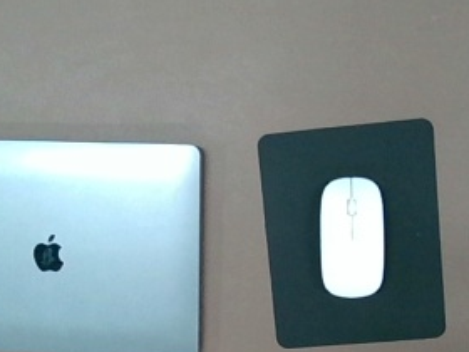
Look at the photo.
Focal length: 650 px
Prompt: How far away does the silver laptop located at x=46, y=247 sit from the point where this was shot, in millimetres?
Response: 638 mm from the camera.

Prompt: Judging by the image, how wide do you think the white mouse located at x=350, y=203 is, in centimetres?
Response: Around 5.7 cm, I'd say.

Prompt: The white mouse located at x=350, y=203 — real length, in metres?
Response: My estimate is 0.113 m.

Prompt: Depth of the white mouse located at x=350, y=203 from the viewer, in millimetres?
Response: 599 mm, roughly.

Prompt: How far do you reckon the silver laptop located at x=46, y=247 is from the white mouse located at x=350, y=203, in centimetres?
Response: Around 30.1 cm.

